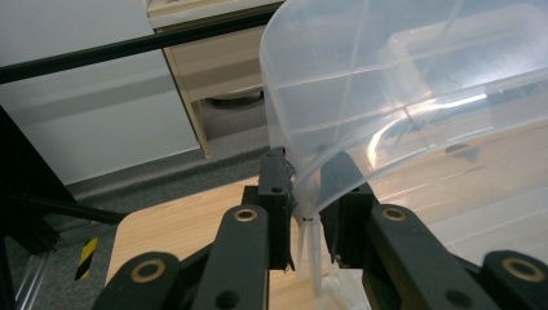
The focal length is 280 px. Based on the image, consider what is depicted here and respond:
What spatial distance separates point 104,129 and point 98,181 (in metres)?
0.302

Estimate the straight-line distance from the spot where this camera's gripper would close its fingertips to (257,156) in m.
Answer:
1.352

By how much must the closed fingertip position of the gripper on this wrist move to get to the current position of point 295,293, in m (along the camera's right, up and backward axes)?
(0.014, -0.149, -0.200)

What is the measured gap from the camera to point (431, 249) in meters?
0.060

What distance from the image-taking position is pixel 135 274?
56 millimetres

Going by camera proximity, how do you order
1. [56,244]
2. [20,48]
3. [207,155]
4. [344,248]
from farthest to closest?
[207,155], [56,244], [20,48], [344,248]

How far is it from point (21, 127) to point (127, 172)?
0.456 metres

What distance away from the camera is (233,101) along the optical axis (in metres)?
1.965

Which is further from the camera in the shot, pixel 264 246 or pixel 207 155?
pixel 207 155

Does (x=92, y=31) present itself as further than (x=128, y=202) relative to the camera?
No

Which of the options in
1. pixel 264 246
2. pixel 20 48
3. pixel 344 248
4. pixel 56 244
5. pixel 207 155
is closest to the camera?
pixel 264 246

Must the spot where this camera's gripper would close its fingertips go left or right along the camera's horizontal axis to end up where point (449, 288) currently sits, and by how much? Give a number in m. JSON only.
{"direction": "right", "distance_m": 0.021}

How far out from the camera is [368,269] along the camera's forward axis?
0.075m

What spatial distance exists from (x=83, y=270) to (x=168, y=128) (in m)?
0.682

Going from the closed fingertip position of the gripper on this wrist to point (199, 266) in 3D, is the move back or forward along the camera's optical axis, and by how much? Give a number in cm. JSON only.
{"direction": "back", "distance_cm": 4.6}

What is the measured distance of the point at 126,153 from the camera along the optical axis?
1.377 meters

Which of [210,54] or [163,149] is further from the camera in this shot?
[163,149]

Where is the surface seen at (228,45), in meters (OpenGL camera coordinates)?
(-0.207, 0.486, -1.253)

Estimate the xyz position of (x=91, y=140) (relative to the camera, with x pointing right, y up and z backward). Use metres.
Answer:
(-0.850, 0.066, -1.291)

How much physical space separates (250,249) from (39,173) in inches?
52.72

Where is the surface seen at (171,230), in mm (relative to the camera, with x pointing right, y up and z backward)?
(-150, -111, -406)

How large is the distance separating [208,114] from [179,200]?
4.909 feet

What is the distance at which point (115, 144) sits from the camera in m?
1.335

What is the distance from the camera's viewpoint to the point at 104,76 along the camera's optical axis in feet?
3.797

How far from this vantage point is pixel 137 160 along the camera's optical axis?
1.419m

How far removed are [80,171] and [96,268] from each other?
534mm

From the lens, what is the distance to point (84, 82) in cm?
114.7
